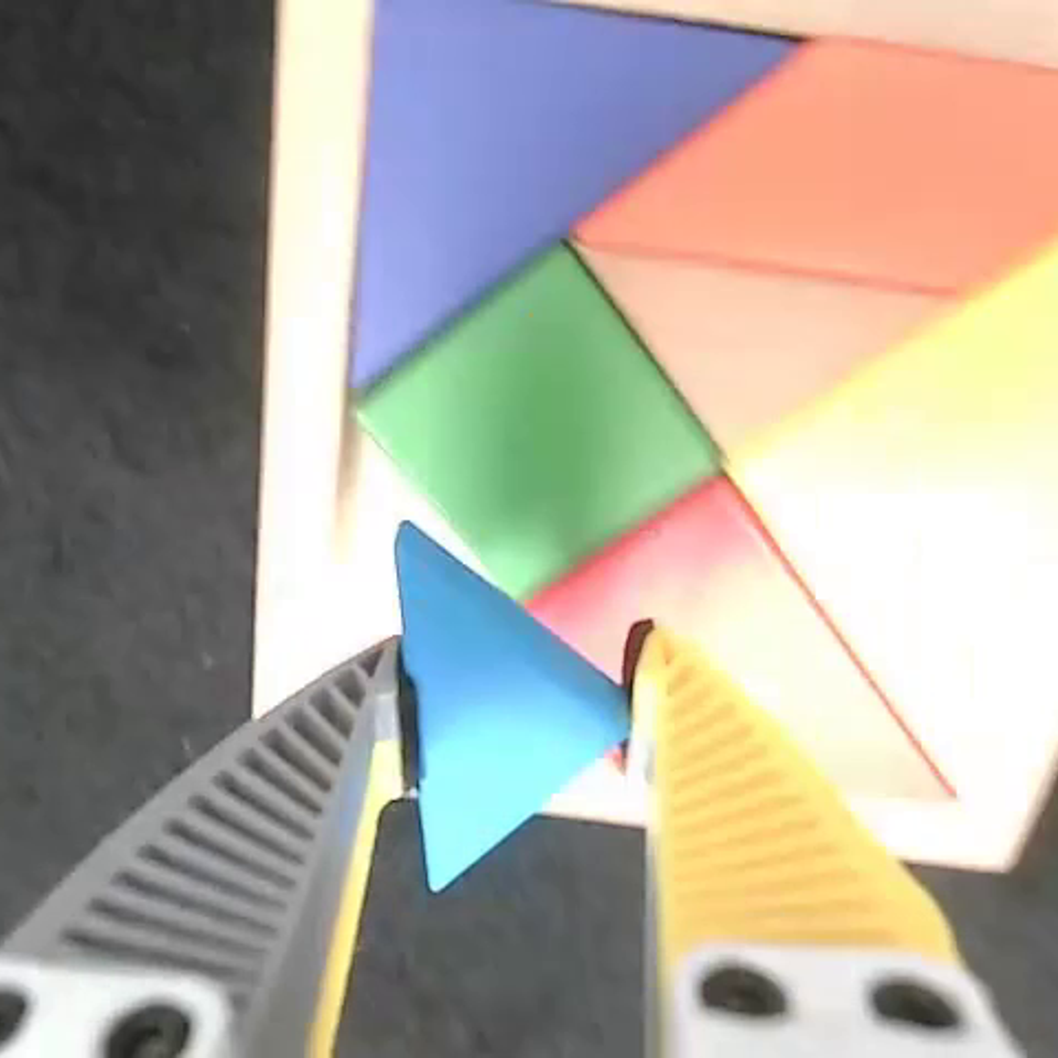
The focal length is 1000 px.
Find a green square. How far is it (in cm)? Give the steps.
Location: (532, 419)
Edges: (455, 320), (616, 539)
Span in pixels = √((616 - 455)² + (539 - 320)²) = 272 px
True span ≈ 4.0 cm
Distance from the camera = focal length · true span / span in pixels = 1000 · 4.0 / 272 = 14.7 cm
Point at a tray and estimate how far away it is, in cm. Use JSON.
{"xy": [311, 331], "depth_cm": 13.9}
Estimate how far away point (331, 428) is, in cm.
14.5
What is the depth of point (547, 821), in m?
0.173
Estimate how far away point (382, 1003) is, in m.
0.193
